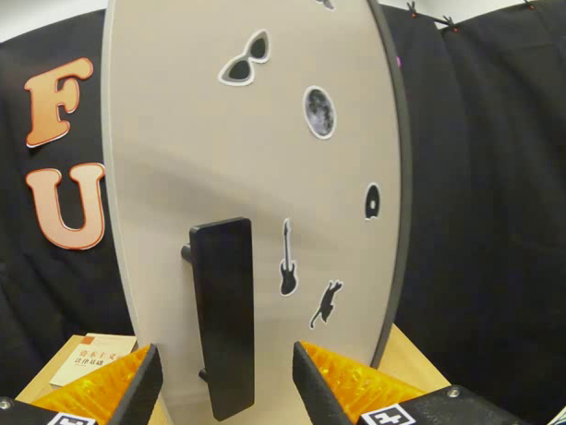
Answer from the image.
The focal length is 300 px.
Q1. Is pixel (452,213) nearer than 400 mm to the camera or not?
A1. no

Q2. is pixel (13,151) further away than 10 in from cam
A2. yes

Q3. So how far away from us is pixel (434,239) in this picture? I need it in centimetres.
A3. 85.7 cm

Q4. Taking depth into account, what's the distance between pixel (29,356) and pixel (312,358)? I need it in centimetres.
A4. 107.3 cm

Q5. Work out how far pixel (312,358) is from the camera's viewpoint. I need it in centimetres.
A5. 13.1 cm

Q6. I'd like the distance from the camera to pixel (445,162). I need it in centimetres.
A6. 81.6 cm

